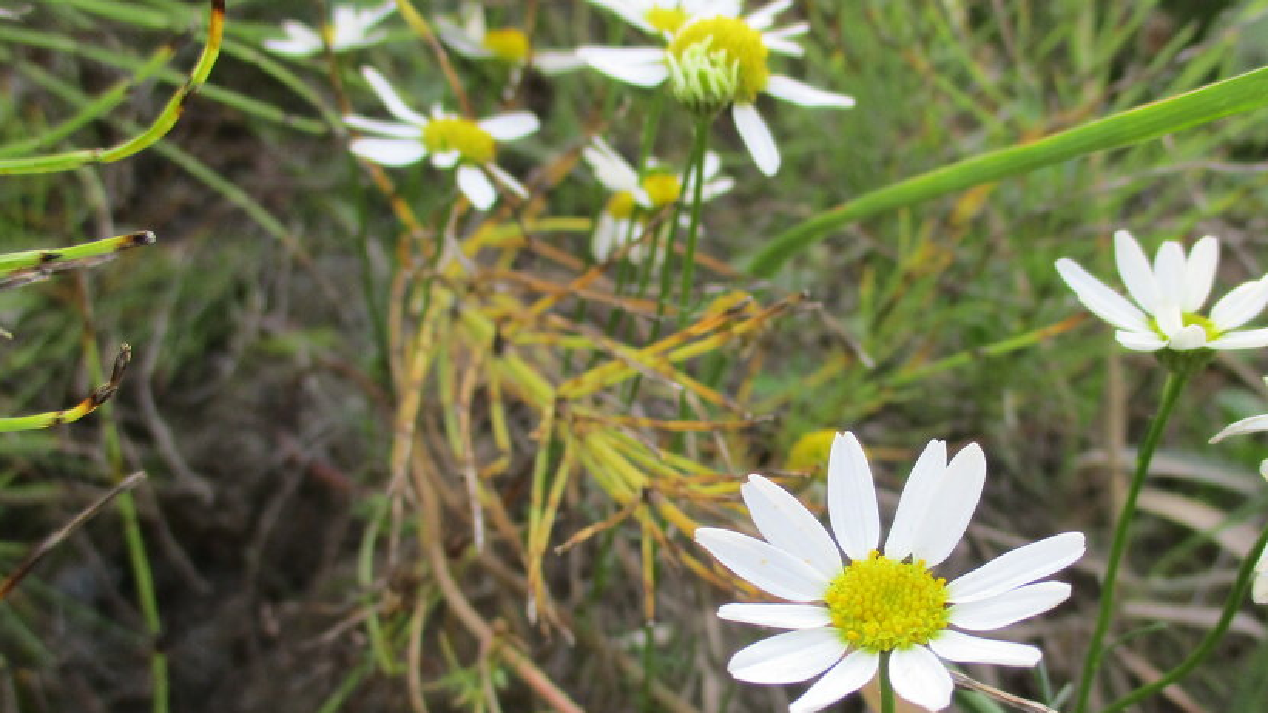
Q1. How wide do my fingers need to spread to hold the white petal @ (1018, 568) in m? Just the number.
A1. 0.003

Q2. What is the length of the white petal @ (1018, 568) at its widest or tallest, whichever is longer in m? Just the number.
A2. 0.013

Q3. What's the grasp width for the daisy flower facing camera @ (881, 584) in m? Just the number.
A3. 0.033

Q4. how far away is the white petal @ (1018, 568) from the camera in this shot
Answer in m. Just the number.
A4. 0.132

